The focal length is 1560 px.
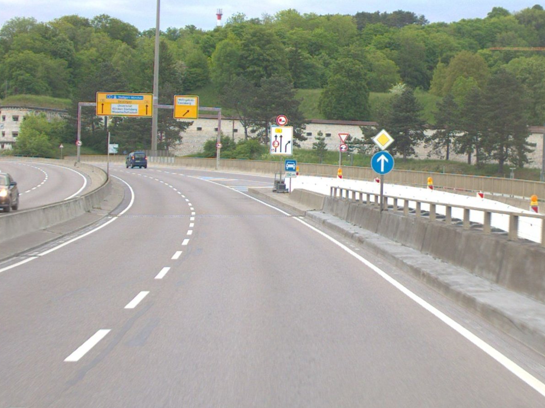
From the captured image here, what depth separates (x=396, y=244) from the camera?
32.8m

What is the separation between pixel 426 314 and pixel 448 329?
1.73 m

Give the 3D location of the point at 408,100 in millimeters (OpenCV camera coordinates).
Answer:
(3479, -2622, 39916)

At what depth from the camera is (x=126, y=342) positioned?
49.8 ft

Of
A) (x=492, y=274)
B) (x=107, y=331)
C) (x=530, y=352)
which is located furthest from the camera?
(x=492, y=274)

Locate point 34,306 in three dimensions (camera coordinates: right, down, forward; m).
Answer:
(-2.94, 1.25, 19.35)

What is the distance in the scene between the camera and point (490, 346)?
14889mm

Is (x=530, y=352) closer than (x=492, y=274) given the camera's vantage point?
Yes

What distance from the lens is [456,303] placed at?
787 inches

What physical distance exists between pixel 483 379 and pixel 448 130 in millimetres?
27582

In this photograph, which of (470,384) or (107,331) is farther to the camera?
(107,331)

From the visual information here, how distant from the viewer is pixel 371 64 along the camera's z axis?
131 ft

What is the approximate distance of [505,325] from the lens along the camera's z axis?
17047 millimetres

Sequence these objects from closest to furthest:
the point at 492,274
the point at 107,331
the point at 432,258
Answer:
the point at 107,331 → the point at 492,274 → the point at 432,258

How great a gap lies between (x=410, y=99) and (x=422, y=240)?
25.1ft

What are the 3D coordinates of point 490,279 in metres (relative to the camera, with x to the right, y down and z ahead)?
(3.10, 1.07, 22.21)

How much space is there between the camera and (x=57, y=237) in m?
37.4

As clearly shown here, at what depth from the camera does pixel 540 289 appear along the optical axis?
19102 millimetres

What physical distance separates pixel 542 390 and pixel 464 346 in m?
3.15

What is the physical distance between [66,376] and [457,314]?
22.7 ft

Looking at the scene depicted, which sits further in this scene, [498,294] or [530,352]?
[498,294]

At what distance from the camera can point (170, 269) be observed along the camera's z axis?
26620mm

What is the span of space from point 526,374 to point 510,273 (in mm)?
8898
